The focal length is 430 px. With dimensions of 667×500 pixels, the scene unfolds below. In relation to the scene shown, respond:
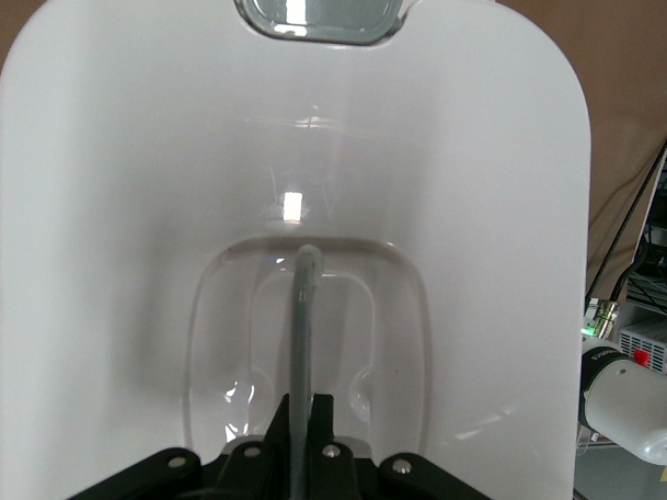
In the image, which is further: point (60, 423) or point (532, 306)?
point (532, 306)

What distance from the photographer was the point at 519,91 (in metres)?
0.188

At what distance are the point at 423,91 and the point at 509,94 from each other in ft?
0.128

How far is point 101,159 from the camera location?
17.1 centimetres

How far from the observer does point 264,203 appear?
186mm

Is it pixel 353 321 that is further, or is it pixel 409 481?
pixel 353 321

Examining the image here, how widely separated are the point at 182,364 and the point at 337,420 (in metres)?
0.074

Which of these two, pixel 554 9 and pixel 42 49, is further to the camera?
pixel 554 9

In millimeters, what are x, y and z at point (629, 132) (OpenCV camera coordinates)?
(492, -196, 708)

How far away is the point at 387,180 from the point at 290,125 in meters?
0.048

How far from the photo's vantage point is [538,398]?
0.644 feet

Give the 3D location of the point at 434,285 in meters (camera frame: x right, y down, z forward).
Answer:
(0.047, 0.017, 0.198)

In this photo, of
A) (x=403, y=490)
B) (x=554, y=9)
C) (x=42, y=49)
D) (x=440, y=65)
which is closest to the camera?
(x=403, y=490)

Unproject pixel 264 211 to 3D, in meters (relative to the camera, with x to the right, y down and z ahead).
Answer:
(-0.030, -0.017, 0.186)

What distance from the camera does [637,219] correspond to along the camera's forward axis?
0.742 metres

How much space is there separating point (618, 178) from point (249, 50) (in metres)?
0.753

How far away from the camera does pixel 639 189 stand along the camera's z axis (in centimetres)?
73.5

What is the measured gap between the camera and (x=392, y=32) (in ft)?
0.596

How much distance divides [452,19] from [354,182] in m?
0.081

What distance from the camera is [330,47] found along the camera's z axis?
180 millimetres

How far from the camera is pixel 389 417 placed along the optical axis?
0.655 feet

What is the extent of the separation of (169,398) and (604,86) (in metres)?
0.764

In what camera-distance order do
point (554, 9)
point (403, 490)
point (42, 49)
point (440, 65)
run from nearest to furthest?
point (403, 490), point (42, 49), point (440, 65), point (554, 9)
